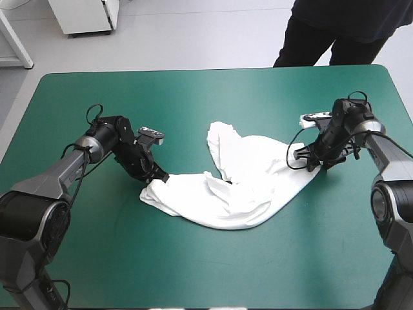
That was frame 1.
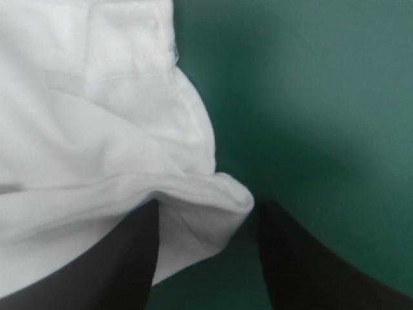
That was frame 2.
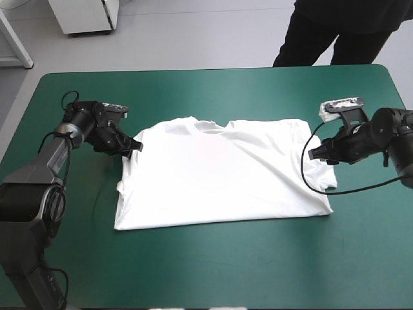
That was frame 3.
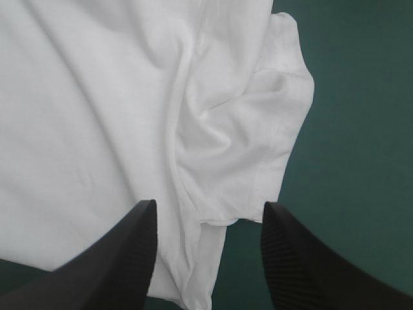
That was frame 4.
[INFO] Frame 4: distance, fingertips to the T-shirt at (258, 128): 15.0 centimeters
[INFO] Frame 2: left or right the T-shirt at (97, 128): left
